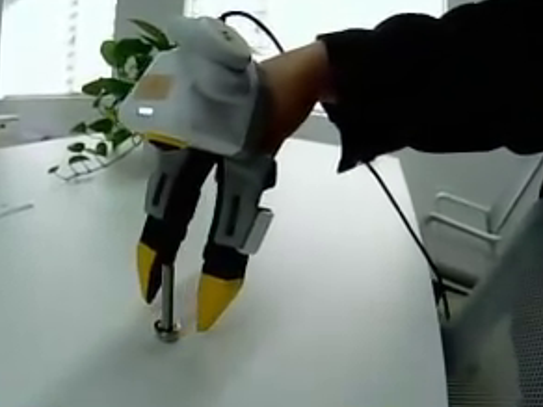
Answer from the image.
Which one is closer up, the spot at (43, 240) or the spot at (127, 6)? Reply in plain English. Closer: the spot at (43, 240)
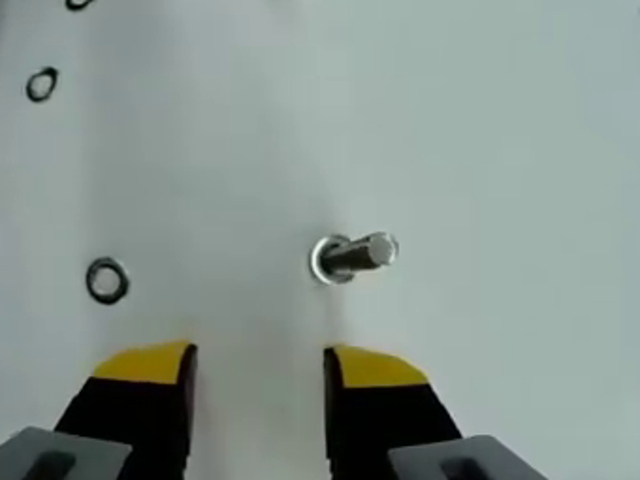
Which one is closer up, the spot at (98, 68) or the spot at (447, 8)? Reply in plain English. Closer: the spot at (98, 68)
